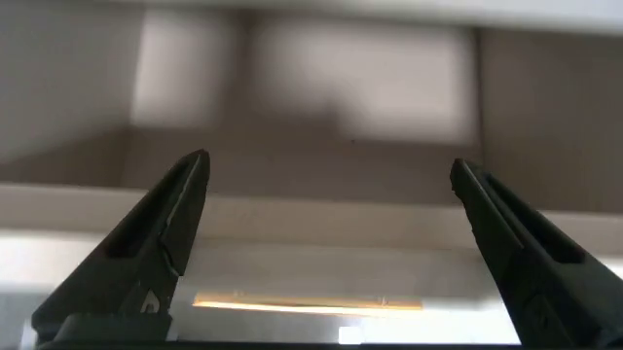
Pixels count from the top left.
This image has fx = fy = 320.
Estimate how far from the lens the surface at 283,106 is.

That's 12.8 in.

